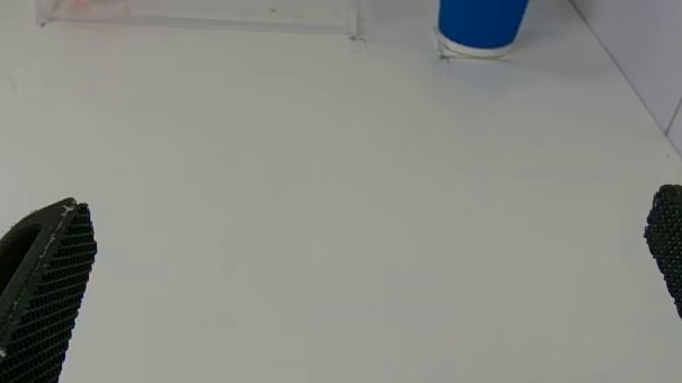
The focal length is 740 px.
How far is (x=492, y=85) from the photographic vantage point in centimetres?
52.9

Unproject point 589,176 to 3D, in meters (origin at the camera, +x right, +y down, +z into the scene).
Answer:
(0.149, -0.009, 0.451)

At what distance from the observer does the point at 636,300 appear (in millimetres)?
370

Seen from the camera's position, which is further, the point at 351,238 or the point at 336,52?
the point at 336,52

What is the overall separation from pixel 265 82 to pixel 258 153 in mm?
83

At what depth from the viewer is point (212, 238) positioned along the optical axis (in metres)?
0.375

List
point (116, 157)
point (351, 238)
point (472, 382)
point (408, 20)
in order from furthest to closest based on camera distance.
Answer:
point (408, 20)
point (116, 157)
point (351, 238)
point (472, 382)

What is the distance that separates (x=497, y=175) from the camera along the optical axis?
0.444m

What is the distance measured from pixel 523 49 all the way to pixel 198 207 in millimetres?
307

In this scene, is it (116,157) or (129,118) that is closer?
(116,157)

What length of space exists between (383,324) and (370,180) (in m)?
0.110

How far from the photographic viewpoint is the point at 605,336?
348 mm

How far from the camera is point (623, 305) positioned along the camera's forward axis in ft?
1.202

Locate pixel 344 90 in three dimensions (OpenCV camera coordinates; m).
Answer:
(0.002, -0.068, 0.505)

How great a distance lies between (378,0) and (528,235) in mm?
298

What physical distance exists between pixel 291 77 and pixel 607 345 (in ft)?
0.907

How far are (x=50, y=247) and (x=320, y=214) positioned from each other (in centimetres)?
29.5

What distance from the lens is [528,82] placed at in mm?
536

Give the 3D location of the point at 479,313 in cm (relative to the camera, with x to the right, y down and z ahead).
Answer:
(6.6, 5.9, 35.2)

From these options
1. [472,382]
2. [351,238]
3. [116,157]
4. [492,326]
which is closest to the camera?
[472,382]

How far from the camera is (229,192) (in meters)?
0.407

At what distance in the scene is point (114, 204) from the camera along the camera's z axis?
0.389 m

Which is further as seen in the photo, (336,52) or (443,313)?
(336,52)
